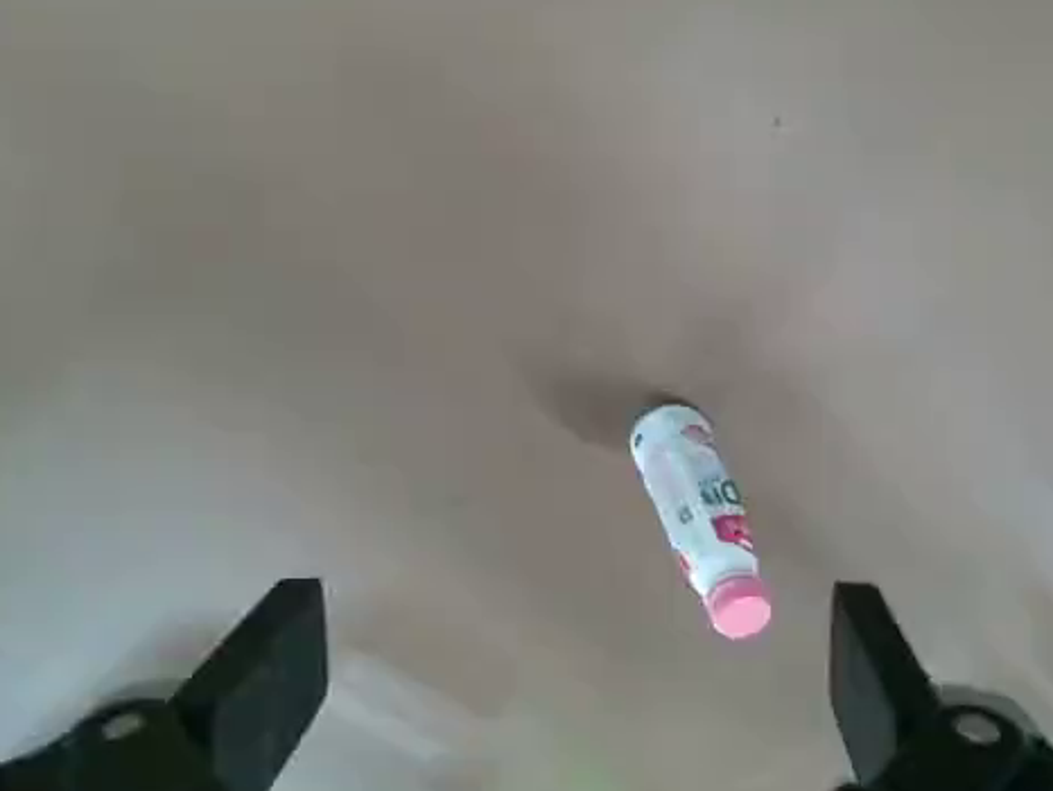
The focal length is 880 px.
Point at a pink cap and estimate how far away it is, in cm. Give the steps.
Position in the image: (740, 604)
Opposite edges: (706, 607), (769, 607)
Apparent size = 769 - 706 = 63 px
Actual size ≈ 4.1 cm
Distance = focal length × actual size / apparent size = 880 × 4.1 / 63 = 57.3 cm
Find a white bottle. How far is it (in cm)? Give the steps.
Position in the image: (694, 491)
Opposite edges: (667, 537), (742, 504)
Apparent size = √((742 - 667)² + (537 - 504)²) = 82 px
Actual size ≈ 5.8 cm
Distance = focal length × actual size / apparent size = 880 × 5.8 / 82 = 62.2 cm
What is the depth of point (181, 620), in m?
0.73
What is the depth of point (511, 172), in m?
0.60
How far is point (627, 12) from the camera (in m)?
0.56
